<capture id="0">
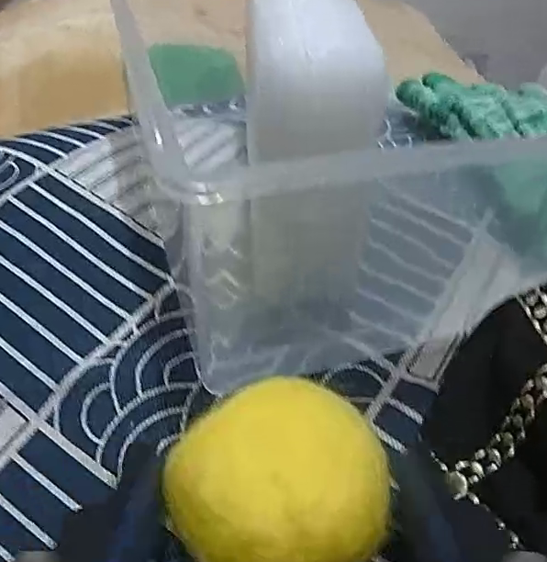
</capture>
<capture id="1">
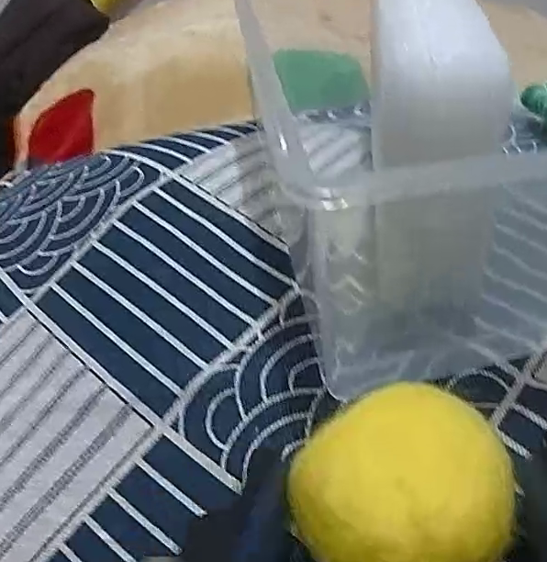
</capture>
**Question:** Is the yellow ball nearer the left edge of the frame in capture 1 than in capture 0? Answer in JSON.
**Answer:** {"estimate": "no"}

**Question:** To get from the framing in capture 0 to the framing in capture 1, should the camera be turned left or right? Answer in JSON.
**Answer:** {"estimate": "left"}

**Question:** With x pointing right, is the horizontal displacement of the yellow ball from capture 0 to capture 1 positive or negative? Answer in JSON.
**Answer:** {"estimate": "positive"}

